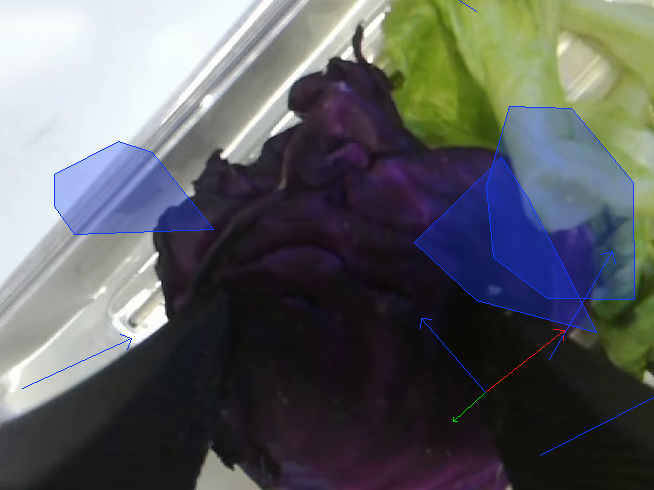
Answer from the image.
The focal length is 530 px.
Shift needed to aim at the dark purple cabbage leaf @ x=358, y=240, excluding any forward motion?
right 0.001 meters, up 0.024 meters
